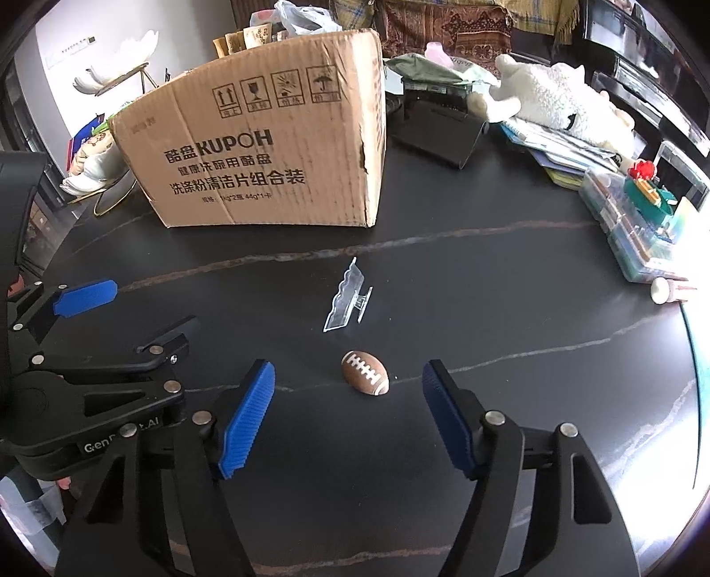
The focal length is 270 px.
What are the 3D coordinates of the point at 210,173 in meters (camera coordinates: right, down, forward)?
(-0.111, -0.094, 0.187)

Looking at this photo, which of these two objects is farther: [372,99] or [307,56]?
[372,99]

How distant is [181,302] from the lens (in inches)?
8.08

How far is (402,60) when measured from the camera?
0.916 ft

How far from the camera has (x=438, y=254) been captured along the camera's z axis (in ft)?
0.66

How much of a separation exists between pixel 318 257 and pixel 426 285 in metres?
0.09

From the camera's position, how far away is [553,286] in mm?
174

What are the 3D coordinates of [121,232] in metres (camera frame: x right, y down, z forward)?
(-0.327, -0.082, 0.288)

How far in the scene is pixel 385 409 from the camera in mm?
146

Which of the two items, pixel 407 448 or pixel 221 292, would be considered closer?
pixel 407 448

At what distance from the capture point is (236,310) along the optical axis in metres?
0.19

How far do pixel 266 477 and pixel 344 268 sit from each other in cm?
15.5

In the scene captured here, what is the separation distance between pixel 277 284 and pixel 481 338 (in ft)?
0.50

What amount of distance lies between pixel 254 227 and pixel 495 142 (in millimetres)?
333

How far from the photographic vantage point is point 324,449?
0.447ft

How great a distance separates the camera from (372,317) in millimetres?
180

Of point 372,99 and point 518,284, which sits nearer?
point 372,99

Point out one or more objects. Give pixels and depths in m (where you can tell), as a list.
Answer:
- dark table [510, 311]: 0.168 m
- toy football [364, 372]: 0.141 m
- clear plastic clip [345, 298]
- cardboard box [266, 146]: 0.162 m
